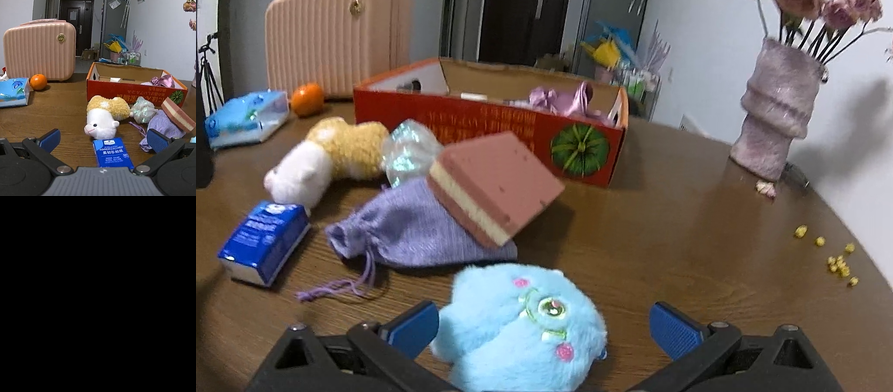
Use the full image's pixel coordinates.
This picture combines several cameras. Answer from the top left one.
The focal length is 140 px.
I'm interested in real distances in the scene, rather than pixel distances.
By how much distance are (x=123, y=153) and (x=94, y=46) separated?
15.506 ft

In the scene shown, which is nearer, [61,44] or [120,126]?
[120,126]

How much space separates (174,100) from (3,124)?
50.7 cm

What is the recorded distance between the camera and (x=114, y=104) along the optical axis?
0.31 metres

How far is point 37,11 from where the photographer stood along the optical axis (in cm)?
225.8

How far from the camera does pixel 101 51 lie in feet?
9.99

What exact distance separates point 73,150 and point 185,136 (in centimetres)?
26.8

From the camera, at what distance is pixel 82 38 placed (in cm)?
441.6

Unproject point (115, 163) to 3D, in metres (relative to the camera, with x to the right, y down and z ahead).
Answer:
(0.026, 0.102, 0.192)

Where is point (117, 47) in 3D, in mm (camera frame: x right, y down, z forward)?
(378, -1003, 2531)

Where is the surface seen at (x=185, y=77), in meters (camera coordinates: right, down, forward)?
(0.766, -0.178, 1.008)

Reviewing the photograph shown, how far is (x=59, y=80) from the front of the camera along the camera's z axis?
53.0 cm

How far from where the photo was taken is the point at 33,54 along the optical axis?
45.8 centimetres

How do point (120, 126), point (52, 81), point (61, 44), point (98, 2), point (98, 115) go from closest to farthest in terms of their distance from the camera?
1. point (98, 115)
2. point (120, 126)
3. point (61, 44)
4. point (52, 81)
5. point (98, 2)

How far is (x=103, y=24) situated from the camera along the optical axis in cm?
267.9

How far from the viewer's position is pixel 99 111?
0.28 meters

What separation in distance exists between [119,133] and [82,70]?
3.10 meters

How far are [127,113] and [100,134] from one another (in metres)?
0.10

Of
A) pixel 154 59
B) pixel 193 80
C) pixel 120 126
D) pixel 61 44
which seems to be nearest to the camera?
pixel 120 126

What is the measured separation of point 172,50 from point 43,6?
9.849ft

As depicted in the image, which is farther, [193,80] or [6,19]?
[6,19]

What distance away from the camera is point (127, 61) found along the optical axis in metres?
2.02

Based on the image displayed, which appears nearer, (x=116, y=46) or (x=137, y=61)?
(x=137, y=61)
